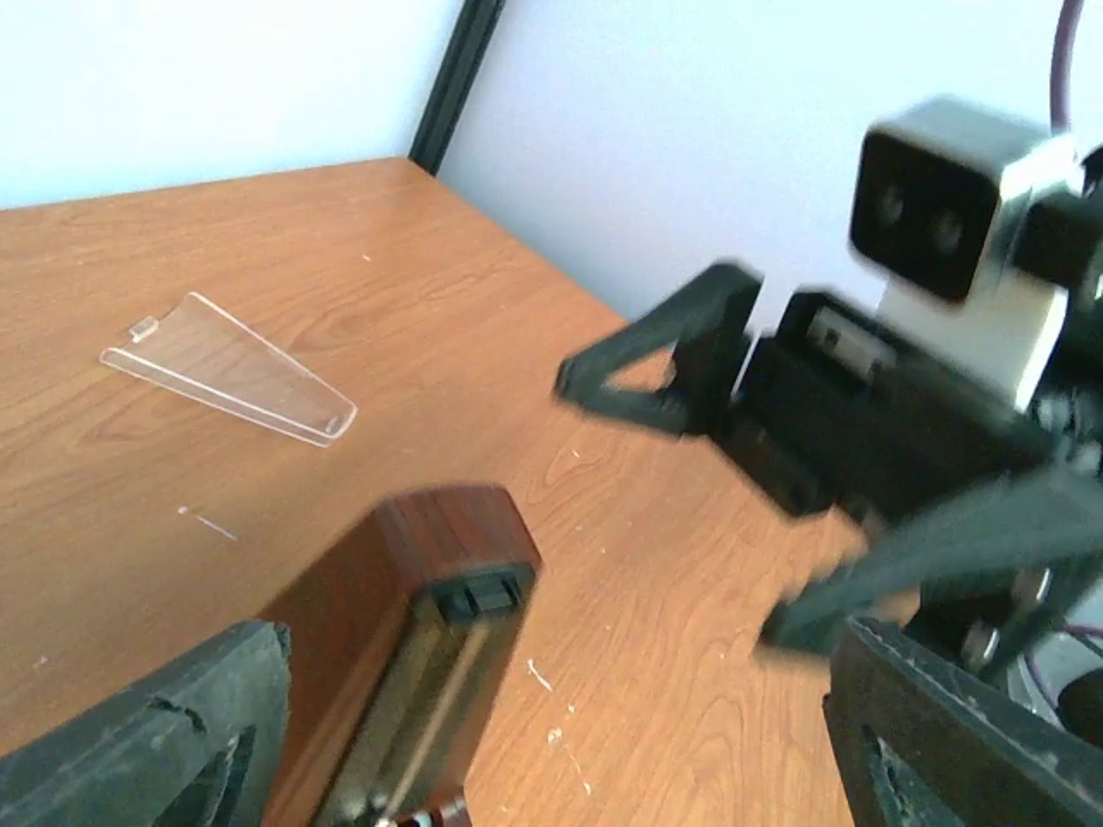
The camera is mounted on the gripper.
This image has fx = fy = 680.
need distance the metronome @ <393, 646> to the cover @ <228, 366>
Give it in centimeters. 33.2 cm
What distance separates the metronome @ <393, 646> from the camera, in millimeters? 155 mm
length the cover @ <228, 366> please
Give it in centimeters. 14.0 cm
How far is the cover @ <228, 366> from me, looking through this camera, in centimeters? 42.9 cm
